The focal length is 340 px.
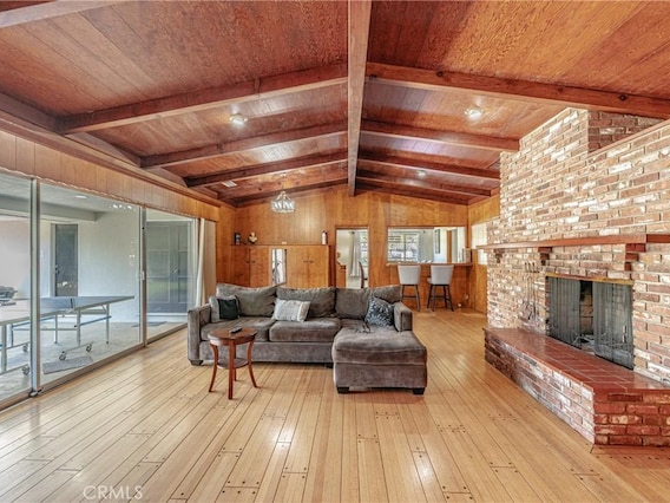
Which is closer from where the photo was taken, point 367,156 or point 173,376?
point 173,376

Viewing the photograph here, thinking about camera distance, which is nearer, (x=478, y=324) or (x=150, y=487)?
(x=150, y=487)

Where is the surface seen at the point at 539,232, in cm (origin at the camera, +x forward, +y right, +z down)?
(368, 226, -21)

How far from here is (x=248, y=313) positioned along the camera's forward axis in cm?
454

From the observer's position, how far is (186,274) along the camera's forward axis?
21.0 feet

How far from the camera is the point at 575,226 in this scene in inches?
123

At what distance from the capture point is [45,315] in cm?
352

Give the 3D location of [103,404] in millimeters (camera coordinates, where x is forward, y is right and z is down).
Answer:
(2956, -2025, 1335)

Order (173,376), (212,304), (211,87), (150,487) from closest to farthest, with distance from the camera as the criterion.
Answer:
(150,487)
(211,87)
(173,376)
(212,304)

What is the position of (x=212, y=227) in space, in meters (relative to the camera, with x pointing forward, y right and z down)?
(7.01, -2.54, -0.50)

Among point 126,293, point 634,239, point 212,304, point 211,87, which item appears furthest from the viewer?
point 126,293

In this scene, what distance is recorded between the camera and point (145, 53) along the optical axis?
91.3 inches

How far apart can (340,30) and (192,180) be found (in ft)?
13.9

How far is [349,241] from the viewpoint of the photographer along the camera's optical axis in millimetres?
11573

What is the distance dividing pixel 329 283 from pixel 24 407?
5.56 m

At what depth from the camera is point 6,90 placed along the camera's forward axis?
2600 mm

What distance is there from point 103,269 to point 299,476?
16.0ft

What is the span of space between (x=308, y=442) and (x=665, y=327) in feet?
8.44

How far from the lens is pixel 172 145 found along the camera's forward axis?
425 centimetres

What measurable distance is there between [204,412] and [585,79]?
13.3 feet

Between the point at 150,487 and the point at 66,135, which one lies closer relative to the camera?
the point at 150,487

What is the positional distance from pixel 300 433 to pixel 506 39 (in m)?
3.06

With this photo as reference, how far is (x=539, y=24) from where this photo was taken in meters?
2.02
